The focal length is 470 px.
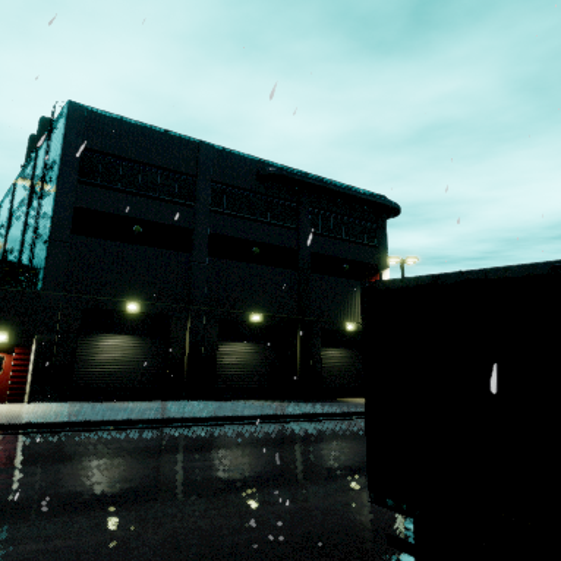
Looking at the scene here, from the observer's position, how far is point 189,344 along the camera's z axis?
25.6 m

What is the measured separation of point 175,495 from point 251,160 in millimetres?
23224

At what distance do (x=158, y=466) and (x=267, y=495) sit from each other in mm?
3270

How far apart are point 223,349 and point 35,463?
638 inches

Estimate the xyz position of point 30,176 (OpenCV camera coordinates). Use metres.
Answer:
(-16.61, -6.84, 28.28)

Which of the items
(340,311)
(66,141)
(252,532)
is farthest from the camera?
(340,311)

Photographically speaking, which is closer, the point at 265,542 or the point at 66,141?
the point at 265,542

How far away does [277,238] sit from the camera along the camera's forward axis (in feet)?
101

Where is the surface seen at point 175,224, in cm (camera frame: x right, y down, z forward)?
(-607, -321, 2587)

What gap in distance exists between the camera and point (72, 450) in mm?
13440

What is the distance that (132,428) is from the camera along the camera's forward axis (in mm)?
17439

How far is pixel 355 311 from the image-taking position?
1364 inches

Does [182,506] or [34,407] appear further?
[34,407]

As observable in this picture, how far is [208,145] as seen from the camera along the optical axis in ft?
90.6

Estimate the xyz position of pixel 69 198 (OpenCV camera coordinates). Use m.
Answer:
(-10.60, -4.09, 21.84)

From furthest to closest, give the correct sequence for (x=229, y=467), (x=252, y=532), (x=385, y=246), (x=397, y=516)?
1. (x=385, y=246)
2. (x=229, y=467)
3. (x=397, y=516)
4. (x=252, y=532)

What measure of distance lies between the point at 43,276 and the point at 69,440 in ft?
30.3

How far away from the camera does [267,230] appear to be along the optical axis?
30.2 meters

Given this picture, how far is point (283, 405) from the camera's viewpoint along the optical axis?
2671 cm

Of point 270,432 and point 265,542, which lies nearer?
point 265,542

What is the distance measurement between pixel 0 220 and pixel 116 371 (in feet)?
82.4

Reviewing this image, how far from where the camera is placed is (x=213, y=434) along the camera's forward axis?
58.4 ft

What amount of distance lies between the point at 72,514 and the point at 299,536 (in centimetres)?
403
